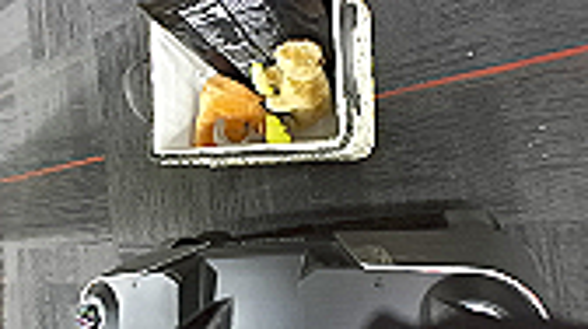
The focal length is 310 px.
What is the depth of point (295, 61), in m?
0.440
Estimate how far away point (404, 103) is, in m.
0.560
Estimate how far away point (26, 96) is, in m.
1.093
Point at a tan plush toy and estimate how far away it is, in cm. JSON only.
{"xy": [292, 82], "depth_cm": 48.2}
